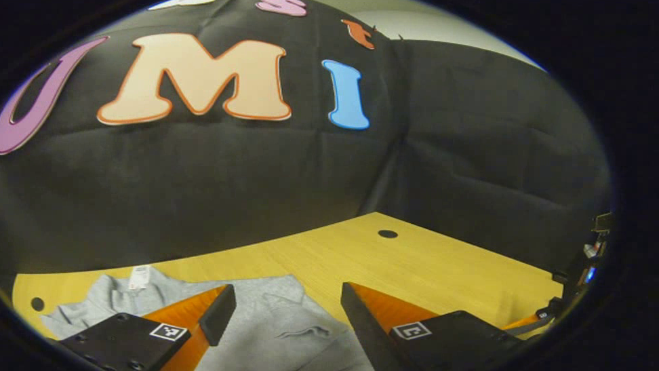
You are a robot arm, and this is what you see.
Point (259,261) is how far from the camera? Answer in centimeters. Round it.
roughly 42 cm
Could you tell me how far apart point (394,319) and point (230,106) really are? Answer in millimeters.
roughly 433 mm
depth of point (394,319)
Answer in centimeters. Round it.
roughly 8 cm
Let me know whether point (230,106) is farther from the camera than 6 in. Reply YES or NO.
YES
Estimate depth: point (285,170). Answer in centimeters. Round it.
roughly 48 cm
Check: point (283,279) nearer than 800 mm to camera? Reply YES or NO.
YES
